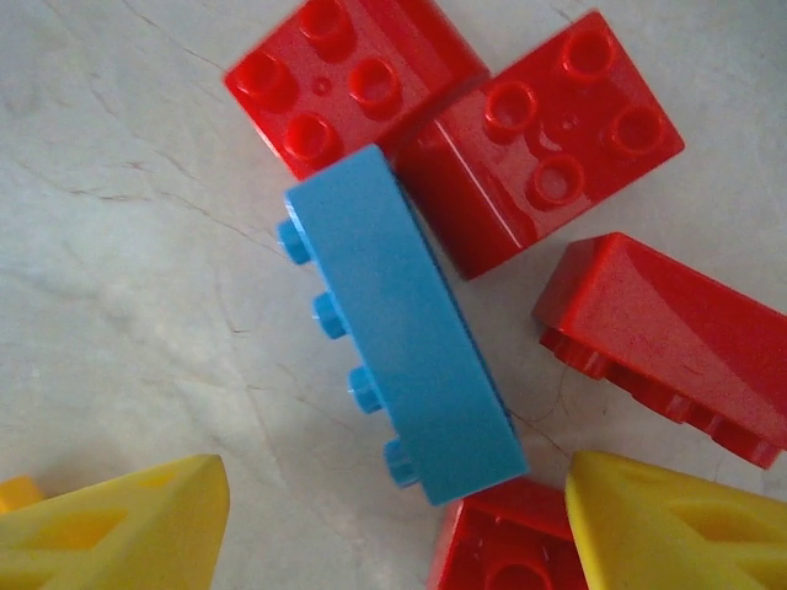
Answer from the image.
From the current fingertip position, the blue brick is reached by moving 0.1 cm to the right, 3.0 cm up and 0.6 cm forward.
